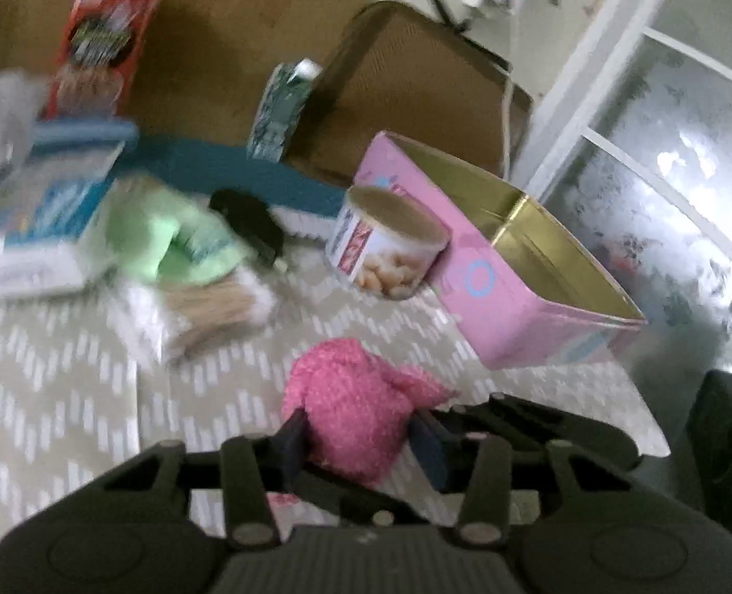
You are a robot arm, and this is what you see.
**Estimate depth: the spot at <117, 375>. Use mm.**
148 mm

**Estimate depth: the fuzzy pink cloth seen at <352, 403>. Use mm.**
130 mm

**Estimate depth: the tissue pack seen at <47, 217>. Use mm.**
133 mm

